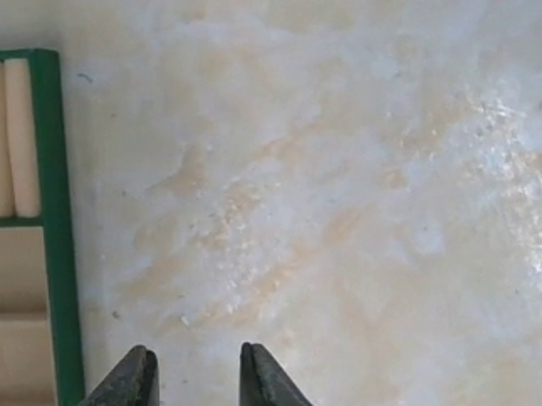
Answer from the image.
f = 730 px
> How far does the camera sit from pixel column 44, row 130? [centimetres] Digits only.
28.3
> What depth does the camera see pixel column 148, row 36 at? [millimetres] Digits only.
292
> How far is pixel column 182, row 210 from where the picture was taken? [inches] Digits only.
11.8
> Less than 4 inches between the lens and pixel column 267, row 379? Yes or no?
No.
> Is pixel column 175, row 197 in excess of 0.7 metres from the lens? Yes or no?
No.
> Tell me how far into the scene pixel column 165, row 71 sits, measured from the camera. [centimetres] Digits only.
29.3
